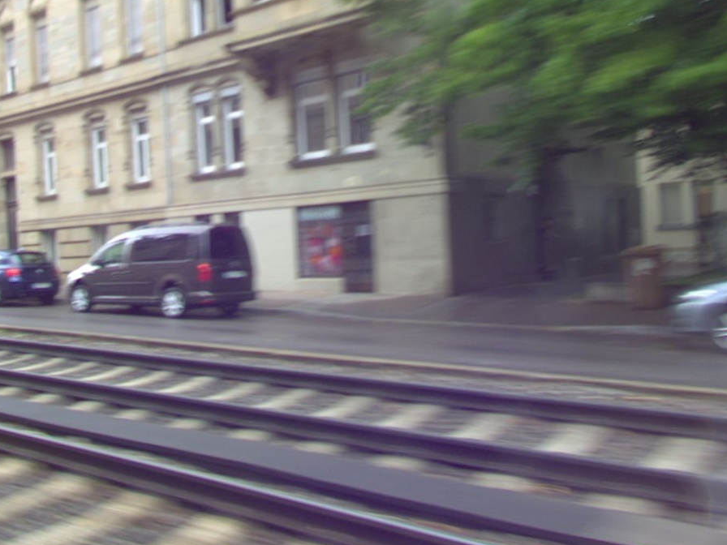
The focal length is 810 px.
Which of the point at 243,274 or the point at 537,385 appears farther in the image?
the point at 243,274

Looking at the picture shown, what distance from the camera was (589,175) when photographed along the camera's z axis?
81.4ft

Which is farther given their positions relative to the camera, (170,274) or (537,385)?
(170,274)

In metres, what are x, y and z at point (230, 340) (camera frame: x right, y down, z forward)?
(-1.94, 0.96, 11.70)

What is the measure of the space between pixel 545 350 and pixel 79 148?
1801cm

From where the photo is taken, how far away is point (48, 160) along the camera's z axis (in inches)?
1009

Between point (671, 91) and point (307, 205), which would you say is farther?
point (307, 205)

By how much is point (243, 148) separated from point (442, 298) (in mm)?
9012

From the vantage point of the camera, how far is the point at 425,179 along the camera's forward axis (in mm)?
17634

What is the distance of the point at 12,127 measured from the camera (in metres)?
26.0

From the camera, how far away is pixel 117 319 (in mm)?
16469

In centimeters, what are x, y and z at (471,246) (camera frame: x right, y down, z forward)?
(227, -57, 1812)

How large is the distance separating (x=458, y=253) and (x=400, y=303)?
163cm

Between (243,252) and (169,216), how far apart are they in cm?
662

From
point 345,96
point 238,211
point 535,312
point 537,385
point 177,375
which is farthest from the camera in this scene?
point 238,211

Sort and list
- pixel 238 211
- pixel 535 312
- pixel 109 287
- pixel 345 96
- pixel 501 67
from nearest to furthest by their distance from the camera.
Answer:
1. pixel 501 67
2. pixel 535 312
3. pixel 109 287
4. pixel 345 96
5. pixel 238 211

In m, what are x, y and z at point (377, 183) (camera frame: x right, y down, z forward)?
(0.28, -1.93, 18.30)

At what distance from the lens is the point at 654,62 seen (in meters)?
10.5

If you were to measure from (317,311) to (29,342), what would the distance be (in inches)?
254

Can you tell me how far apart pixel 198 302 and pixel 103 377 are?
238 inches

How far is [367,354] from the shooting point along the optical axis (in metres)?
10.3

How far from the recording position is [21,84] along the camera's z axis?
25.6 meters

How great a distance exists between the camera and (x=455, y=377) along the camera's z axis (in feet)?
25.7
